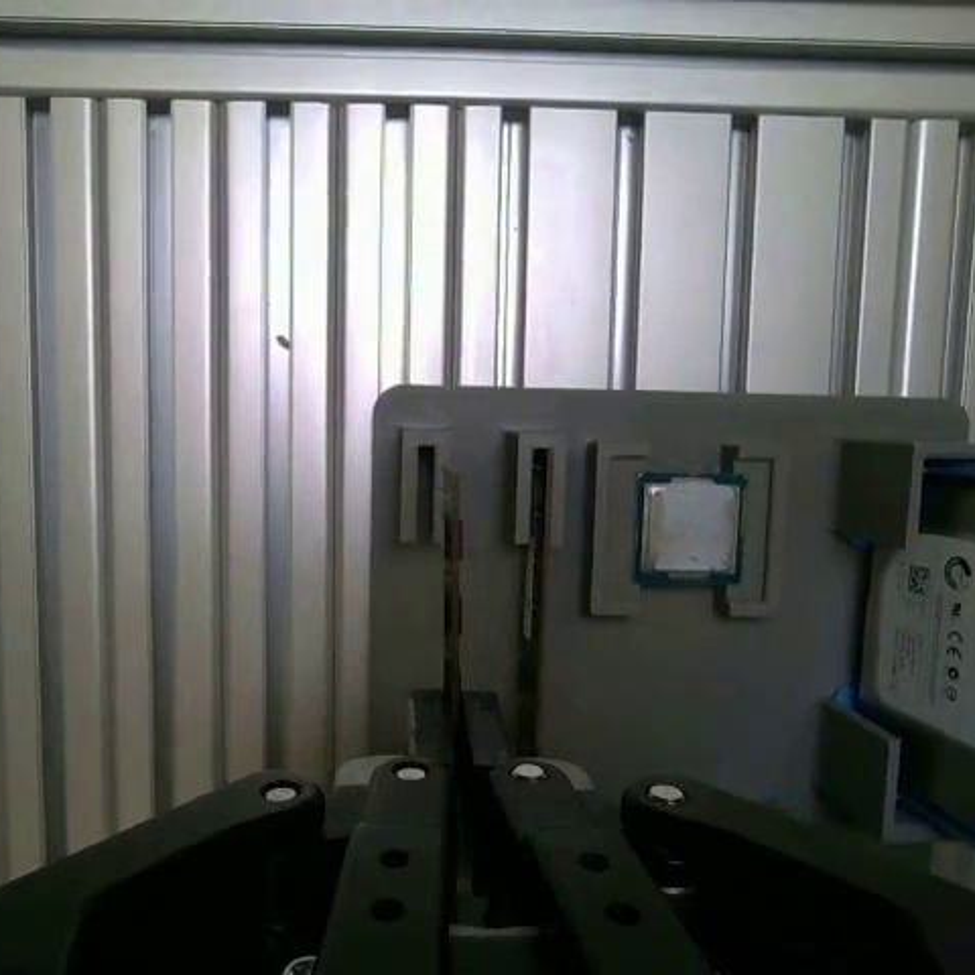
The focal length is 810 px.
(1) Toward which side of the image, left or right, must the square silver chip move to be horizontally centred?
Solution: left
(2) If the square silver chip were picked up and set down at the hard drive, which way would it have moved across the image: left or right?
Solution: right
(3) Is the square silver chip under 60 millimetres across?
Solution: yes
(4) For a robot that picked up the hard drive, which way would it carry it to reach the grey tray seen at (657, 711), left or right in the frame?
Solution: left
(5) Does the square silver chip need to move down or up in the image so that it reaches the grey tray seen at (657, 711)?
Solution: down
